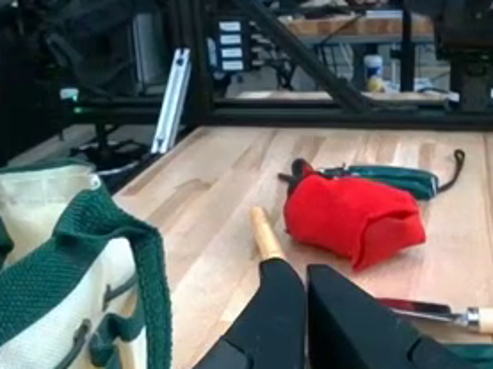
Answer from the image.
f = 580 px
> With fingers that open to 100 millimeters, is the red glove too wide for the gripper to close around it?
no
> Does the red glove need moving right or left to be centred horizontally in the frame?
left
